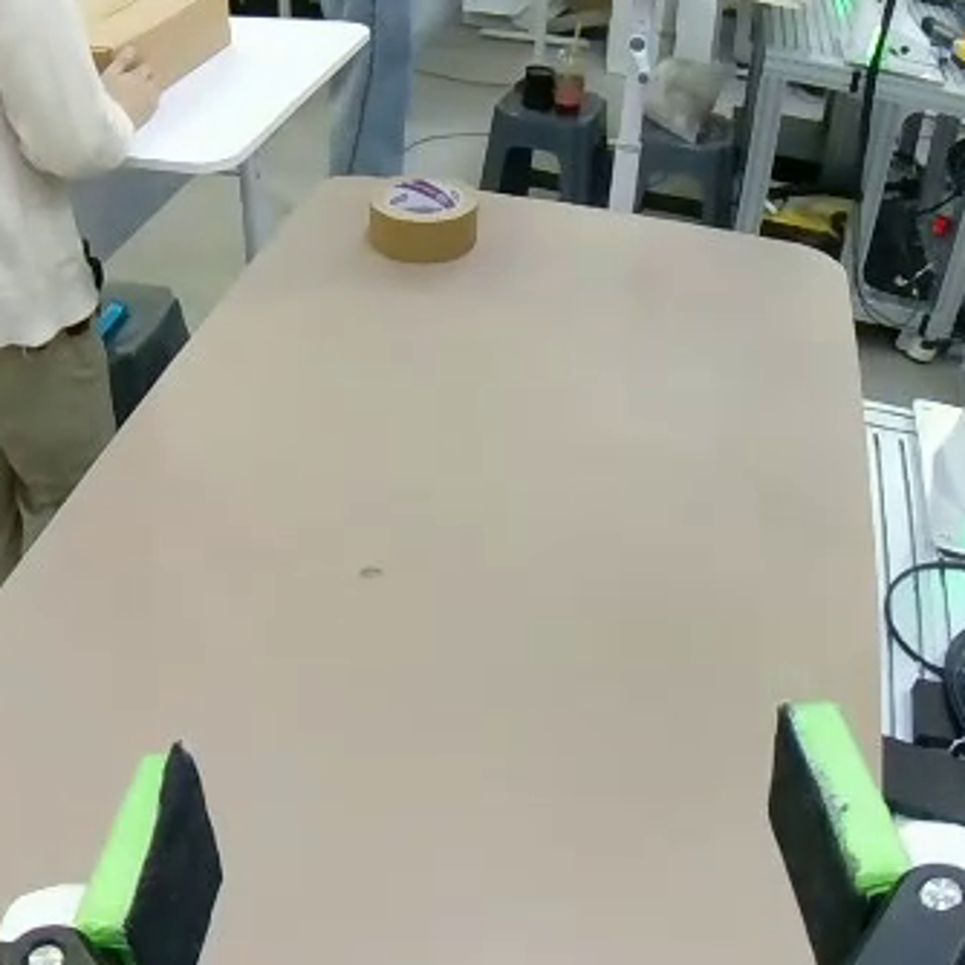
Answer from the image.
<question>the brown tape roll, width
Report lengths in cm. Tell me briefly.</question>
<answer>Just about 10.6 cm.</answer>
